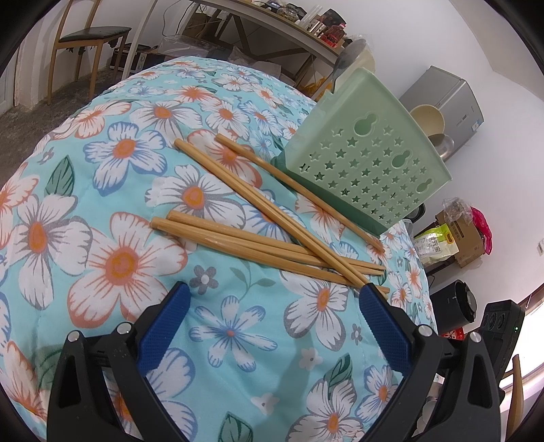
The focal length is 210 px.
the surface at <357, 353> depth estimate: 13.4 cm.
estimated depth of the surface at <312, 318>: 13.0 cm.
farther from lens, the surface at <376, 140> or the surface at <172, 281>: The surface at <376, 140>.
deeper object, the surface at <368, 97> vs the surface at <182, 317>: The surface at <368, 97>.
